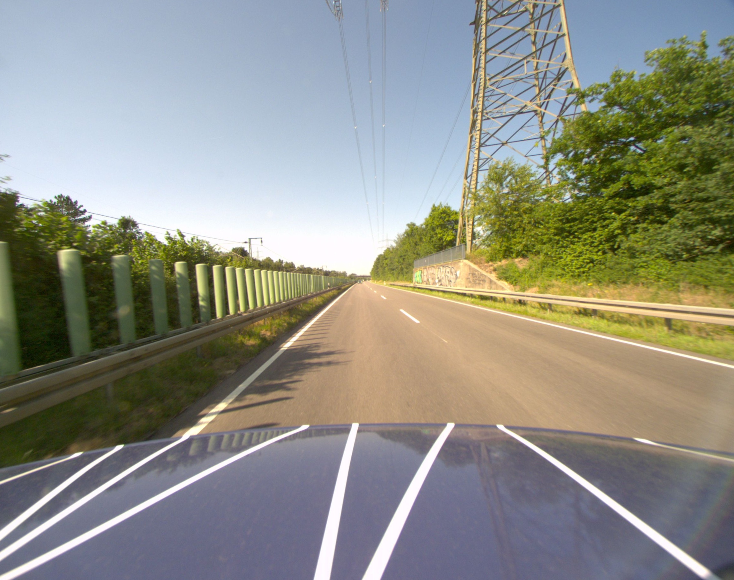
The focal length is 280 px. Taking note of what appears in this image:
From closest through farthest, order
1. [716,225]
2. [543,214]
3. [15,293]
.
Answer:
[15,293] → [716,225] → [543,214]

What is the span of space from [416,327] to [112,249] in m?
8.93

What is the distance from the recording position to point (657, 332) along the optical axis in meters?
7.06

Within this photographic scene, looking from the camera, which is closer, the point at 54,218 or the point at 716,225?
the point at 54,218

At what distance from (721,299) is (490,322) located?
19.1ft

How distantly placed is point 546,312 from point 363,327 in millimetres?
7165

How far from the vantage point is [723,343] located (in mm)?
6953

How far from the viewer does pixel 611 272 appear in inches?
466

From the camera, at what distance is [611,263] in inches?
478

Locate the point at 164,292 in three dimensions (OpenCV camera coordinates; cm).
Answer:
(-586, 6, 791)

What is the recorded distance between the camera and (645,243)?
10.8m

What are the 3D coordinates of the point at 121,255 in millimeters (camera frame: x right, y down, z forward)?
(-6530, -913, 7206)

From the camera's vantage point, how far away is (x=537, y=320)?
1029 centimetres

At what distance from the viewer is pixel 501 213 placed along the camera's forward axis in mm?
19250

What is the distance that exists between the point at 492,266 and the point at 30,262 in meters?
20.2

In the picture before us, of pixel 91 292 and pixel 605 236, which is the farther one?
pixel 605 236

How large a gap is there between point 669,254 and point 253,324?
13496 mm

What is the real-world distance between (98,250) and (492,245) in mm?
21934

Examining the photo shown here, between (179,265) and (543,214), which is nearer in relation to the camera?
(179,265)

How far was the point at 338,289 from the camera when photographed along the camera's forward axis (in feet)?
130

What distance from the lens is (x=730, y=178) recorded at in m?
7.82

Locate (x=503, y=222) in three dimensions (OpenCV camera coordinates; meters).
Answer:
(8.95, -4.42, 18.84)

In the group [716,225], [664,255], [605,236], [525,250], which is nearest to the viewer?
[716,225]
